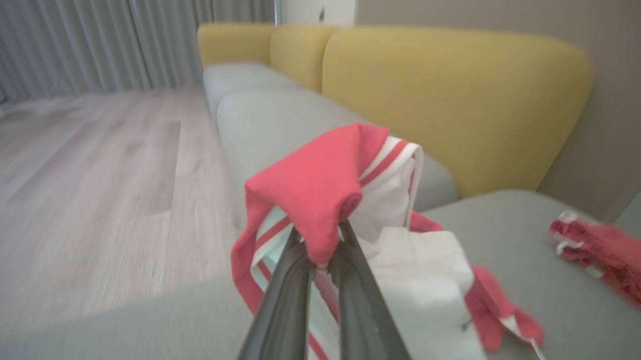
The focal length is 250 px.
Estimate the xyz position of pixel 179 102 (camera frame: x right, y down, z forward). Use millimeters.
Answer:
(-1383, -866, 2357)

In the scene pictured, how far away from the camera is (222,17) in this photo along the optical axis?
2.795 m

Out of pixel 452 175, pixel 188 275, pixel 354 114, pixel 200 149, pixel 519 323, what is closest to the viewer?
pixel 519 323

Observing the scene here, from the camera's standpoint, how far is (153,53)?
2698 millimetres

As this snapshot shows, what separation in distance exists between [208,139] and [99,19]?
7.215 feet

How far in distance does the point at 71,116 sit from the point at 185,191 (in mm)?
1814

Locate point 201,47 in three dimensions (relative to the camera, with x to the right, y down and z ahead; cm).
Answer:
(-110.7, -134.2, 222.9)

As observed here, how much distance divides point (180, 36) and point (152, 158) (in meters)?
2.170

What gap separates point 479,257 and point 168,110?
2515 mm

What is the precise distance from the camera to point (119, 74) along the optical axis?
2.661 meters

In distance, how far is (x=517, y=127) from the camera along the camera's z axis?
0.575 meters

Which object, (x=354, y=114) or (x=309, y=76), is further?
(x=309, y=76)

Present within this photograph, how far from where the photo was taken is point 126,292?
0.707m

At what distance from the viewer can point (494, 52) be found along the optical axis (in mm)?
595

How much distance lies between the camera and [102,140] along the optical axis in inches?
62.38

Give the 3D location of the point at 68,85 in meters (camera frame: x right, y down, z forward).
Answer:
(-2.762, -1.157, 2.519)

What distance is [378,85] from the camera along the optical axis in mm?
985

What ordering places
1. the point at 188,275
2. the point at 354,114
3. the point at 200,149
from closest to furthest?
the point at 188,275 < the point at 354,114 < the point at 200,149

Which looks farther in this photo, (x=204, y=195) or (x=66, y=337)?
(x=204, y=195)

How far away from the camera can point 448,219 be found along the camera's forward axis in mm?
459

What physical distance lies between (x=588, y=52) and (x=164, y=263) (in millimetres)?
1414

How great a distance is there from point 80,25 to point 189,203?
2.857 metres

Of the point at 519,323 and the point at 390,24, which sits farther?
the point at 390,24
